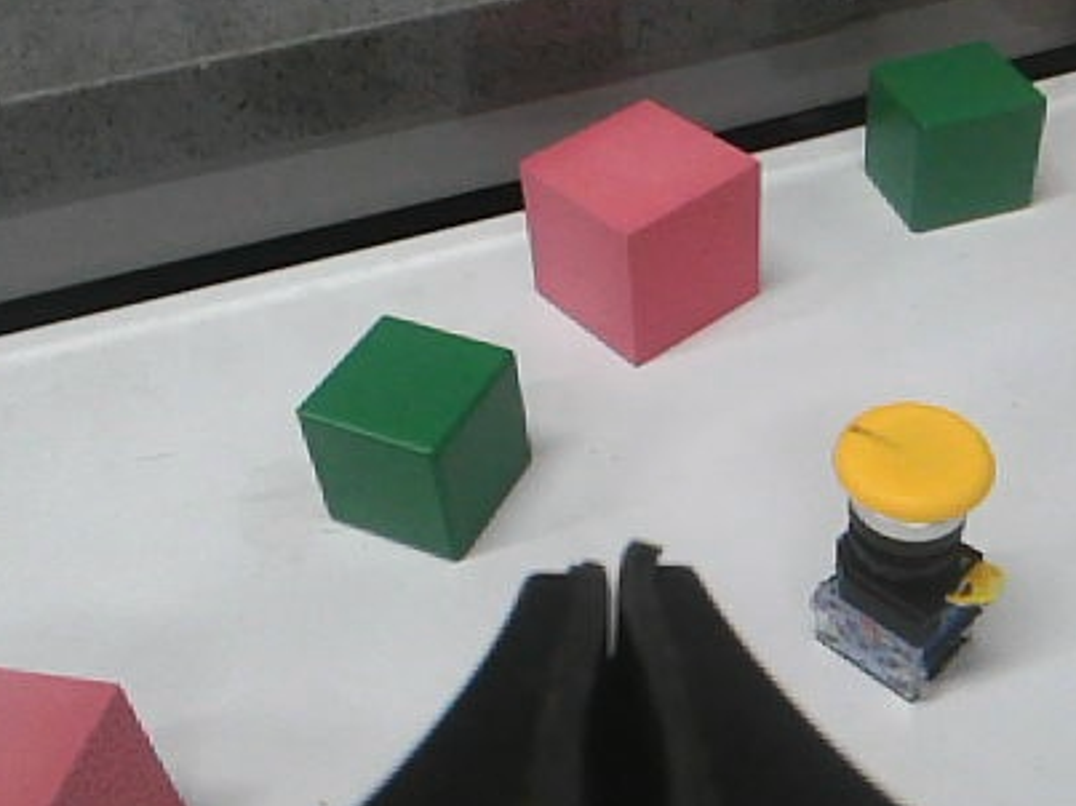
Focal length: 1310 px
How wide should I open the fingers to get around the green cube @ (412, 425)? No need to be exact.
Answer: Approx. 0.07 metres.
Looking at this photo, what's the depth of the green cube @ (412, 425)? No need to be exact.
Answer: Approx. 0.38 metres.
